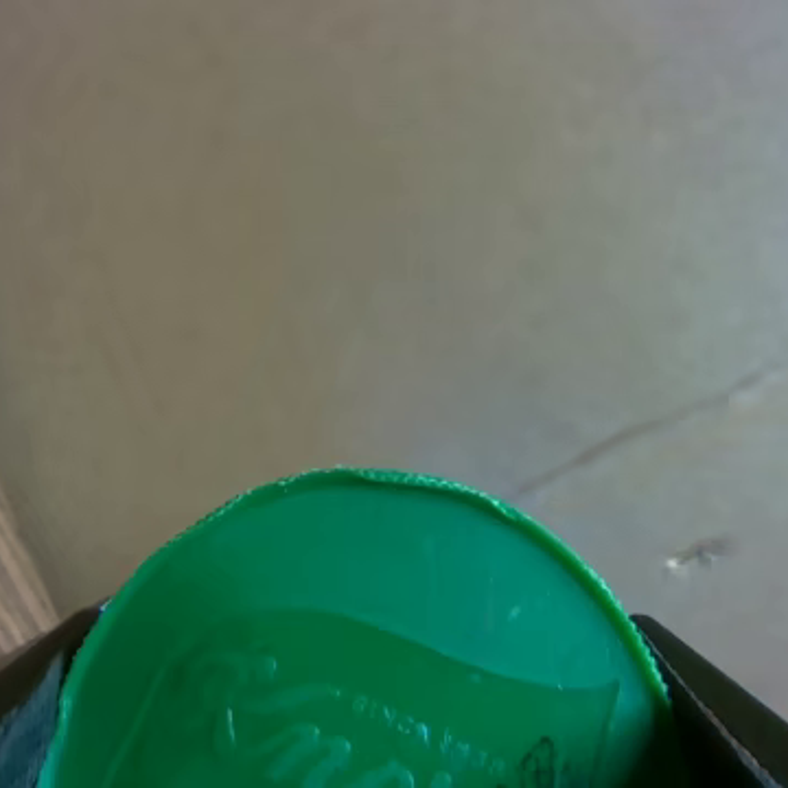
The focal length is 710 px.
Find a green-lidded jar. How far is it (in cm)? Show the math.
Position in the image: (366, 638)
Edge pixels: (95, 629), (633, 629)
Size in pixels = 633 − 95 = 538 px
True size ≈ 5.7 cm
Depth = focal length × true size / size in pixels = 710 × 5.7 / 538 = 7.5 cm
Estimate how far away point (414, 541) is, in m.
0.076
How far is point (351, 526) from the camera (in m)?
0.076
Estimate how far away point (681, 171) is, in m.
0.234
